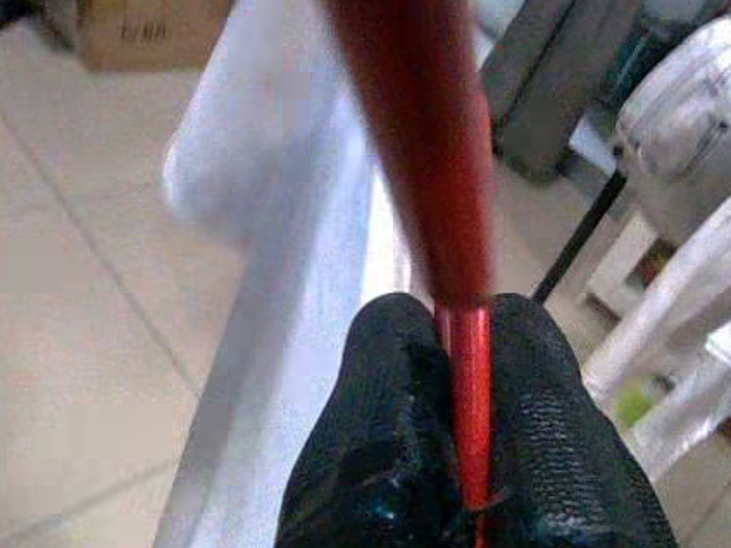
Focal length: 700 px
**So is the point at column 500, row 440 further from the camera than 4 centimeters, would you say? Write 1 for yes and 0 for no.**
1

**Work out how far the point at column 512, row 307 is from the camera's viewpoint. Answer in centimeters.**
8.0

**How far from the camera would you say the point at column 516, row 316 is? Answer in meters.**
0.079

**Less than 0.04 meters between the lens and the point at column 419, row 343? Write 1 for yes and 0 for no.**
0

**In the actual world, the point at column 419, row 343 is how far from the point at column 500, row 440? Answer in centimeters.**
1.4

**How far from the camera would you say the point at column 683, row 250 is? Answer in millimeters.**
589

